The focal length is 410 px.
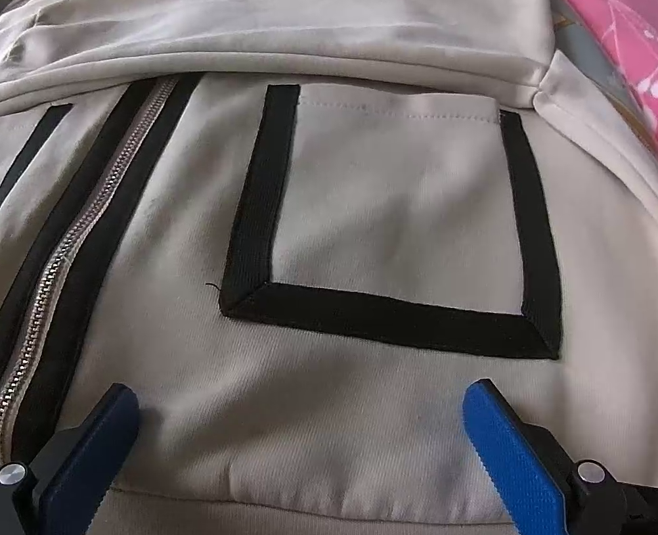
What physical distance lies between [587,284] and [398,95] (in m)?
0.118

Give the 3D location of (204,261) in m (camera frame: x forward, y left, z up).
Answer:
(0.131, 0.041, 0.002)

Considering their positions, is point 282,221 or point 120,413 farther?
point 282,221

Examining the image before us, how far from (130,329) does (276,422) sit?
0.181 feet

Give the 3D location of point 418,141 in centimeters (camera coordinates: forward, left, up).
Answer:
(16.5, -3.9, 5.4)

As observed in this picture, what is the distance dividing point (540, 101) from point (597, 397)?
141mm

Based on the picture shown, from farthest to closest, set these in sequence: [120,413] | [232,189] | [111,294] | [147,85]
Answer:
[147,85] → [232,189] → [111,294] → [120,413]

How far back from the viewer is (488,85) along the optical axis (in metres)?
0.176

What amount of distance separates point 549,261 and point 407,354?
7.0cm

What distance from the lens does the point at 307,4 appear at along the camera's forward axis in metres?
0.211

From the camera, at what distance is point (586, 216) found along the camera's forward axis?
0.482ft

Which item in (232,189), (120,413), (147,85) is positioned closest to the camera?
(120,413)

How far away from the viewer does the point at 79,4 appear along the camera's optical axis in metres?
0.225

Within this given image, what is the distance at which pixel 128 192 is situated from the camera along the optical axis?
5.70 inches

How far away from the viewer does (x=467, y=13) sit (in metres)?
0.209

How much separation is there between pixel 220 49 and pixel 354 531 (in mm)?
212

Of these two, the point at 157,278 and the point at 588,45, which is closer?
the point at 157,278

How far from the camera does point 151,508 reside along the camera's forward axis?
0.295ft

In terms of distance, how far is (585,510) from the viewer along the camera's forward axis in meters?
0.054

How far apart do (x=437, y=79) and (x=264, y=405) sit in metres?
0.163

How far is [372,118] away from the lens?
0.171 meters

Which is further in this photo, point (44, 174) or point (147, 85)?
point (147, 85)

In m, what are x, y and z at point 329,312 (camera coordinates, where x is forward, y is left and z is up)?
(0.124, 0.000, -0.014)
